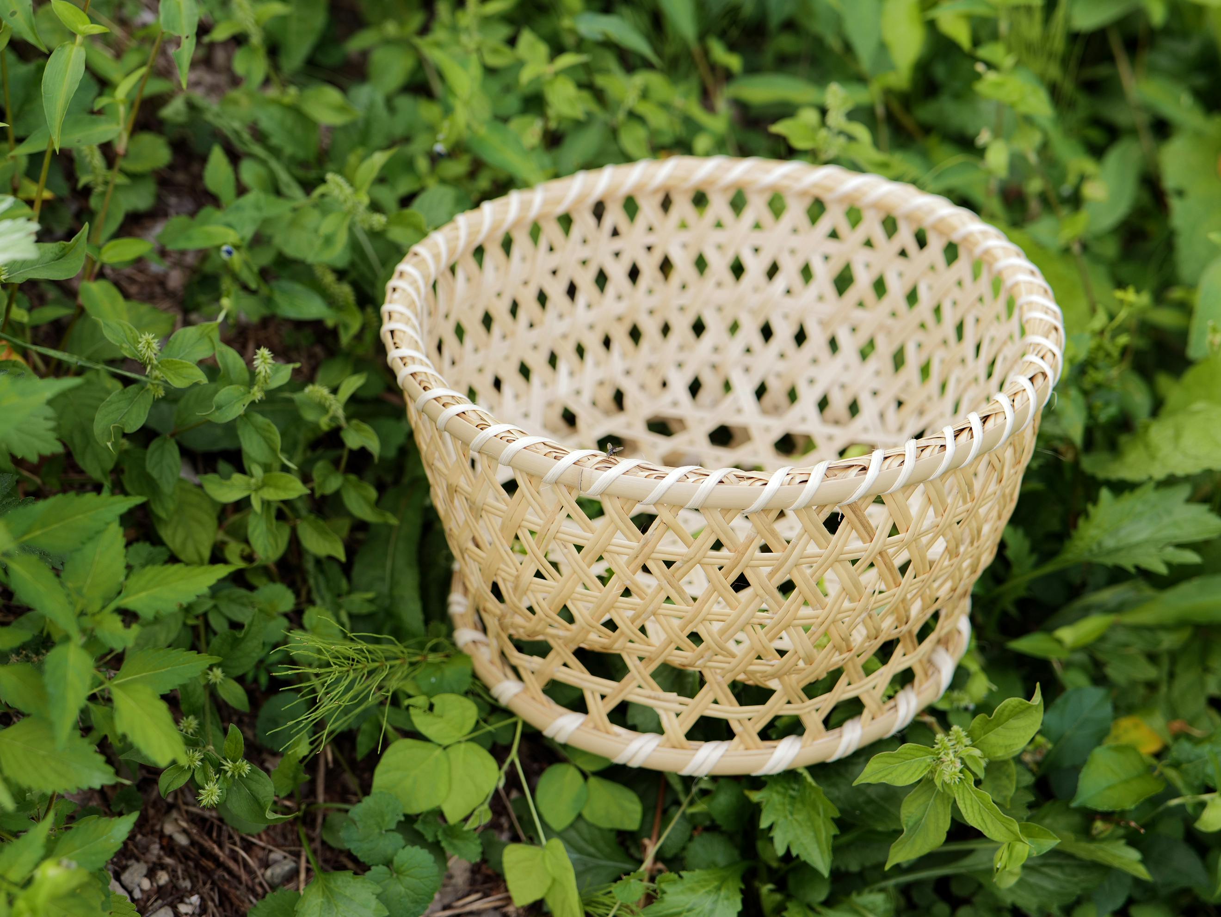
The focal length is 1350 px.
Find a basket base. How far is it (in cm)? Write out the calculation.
Location: (702, 751)
Edge pixels: (493, 696), (944, 693)
Apparent size = √((944 - 493)² + (696 - 693)²) = 451 px
Real size ≈ 15.5 cm
Depth = focal length × real size / apparent size = 1350 × 15.5 / 451 = 46.4 cm
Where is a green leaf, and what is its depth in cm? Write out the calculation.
Location: (166, 587)
Edge pixels: (110, 604), (235, 567)
Apparent size = √((235 - 110)² + (604 - 567)²) = 130 px
Real size ≈ 3.7 cm
Depth = focal length × real size / apparent size = 1350 × 3.7 / 130 = 38.4 cm
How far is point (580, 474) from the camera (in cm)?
40.2
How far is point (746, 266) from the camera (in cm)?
59.2
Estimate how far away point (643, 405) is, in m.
0.611
